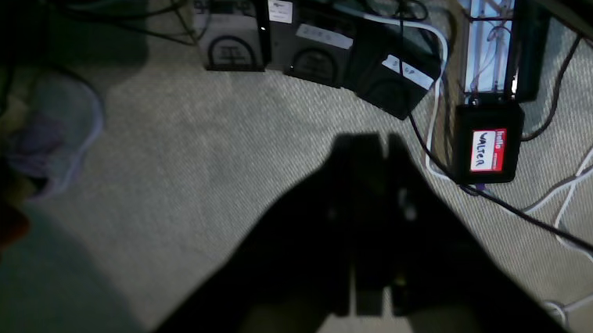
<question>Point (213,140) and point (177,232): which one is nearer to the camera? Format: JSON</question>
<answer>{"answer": "point (213,140)"}</answer>
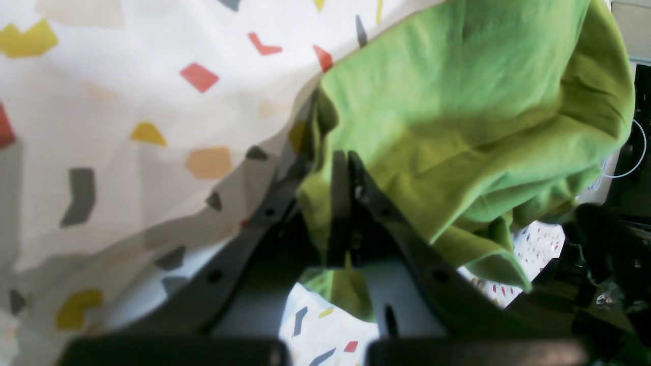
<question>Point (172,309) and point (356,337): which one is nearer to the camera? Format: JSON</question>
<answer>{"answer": "point (172,309)"}</answer>
